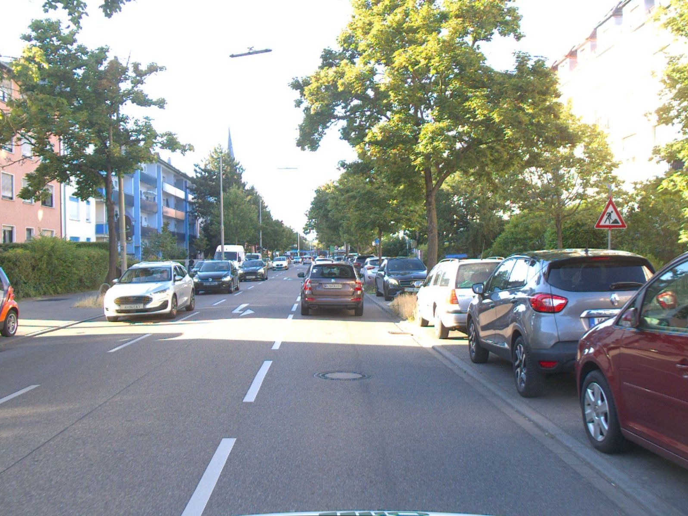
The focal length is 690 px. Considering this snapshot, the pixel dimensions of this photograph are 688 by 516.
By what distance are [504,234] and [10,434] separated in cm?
3161

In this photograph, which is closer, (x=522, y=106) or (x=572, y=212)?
(x=522, y=106)

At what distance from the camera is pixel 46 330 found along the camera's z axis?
1700 cm

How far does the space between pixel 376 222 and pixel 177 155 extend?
32.4 feet

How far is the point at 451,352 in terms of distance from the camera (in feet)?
37.9

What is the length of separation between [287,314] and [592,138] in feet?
46.0

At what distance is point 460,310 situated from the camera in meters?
12.6

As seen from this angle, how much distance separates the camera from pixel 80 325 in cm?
1837

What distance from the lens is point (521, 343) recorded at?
7829 mm

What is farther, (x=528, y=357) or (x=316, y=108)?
(x=316, y=108)

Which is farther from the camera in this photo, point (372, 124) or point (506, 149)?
point (506, 149)

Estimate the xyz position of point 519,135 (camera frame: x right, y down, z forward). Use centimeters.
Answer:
(392, -261, 1556)

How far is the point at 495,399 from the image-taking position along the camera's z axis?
7.74m

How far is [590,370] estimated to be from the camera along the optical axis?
592cm

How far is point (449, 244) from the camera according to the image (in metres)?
42.1

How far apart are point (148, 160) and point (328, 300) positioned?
1049 cm

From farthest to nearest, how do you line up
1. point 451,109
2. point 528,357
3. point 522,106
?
point 522,106 > point 451,109 > point 528,357

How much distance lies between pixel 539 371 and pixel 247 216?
55.3 metres

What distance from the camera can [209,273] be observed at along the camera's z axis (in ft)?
102

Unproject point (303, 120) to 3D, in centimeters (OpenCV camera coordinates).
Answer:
(-121, -396, 2095)

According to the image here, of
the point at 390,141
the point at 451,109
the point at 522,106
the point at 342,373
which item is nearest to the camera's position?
the point at 342,373

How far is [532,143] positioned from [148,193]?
64.0 m

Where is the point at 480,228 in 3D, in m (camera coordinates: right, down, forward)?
(7.85, -1.61, 39.80)
